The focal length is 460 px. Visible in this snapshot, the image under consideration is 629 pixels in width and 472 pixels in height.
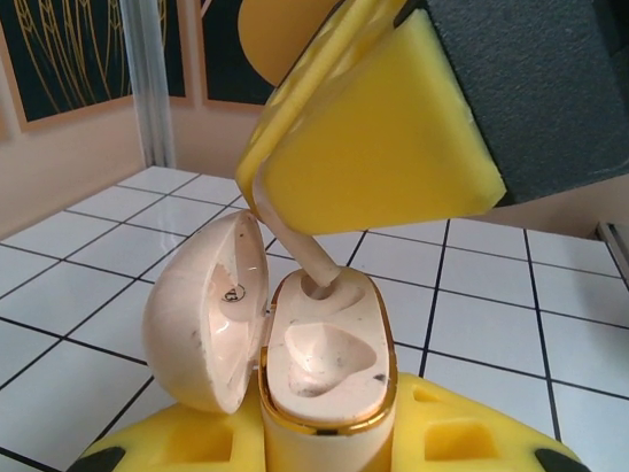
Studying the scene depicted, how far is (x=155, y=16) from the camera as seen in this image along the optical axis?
0.720 m

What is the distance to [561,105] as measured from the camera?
7.4cm

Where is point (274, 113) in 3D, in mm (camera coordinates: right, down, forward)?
(-9, -28, 102)

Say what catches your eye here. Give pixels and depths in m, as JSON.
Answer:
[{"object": "charging case", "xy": [323, 376], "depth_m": 0.076}]

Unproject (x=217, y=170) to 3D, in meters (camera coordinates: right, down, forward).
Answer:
(-0.174, -0.118, 0.817)

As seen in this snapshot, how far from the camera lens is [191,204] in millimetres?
645

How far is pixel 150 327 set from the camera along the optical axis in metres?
0.065

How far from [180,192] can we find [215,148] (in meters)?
0.151

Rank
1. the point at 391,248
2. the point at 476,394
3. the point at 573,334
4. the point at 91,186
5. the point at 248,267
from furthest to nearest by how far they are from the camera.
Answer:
1. the point at 91,186
2. the point at 391,248
3. the point at 573,334
4. the point at 476,394
5. the point at 248,267

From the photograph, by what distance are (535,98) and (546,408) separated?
1.121 ft

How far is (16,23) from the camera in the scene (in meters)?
0.550

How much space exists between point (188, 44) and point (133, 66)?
10.0cm

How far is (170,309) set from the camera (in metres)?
0.064

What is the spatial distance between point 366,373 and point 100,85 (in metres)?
0.750

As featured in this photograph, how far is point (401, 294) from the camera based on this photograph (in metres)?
0.470

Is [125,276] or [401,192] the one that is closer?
[401,192]

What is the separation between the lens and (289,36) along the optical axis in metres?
0.684

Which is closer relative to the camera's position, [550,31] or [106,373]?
[550,31]
